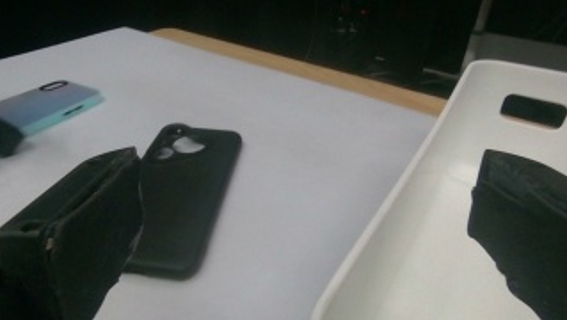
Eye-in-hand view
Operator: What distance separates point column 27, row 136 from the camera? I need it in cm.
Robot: roughly 35.2 cm
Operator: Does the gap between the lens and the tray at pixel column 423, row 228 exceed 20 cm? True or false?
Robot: true
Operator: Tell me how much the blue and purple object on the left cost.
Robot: I can't tell its price from the photo.
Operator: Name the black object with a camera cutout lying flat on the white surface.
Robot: a phone case
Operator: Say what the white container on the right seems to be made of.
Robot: It seems to be made of plastic.
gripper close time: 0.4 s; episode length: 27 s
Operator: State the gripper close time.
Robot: The gripper close time is 0.4 s.
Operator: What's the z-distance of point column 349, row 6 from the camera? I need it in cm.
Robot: roughly 195.6 cm
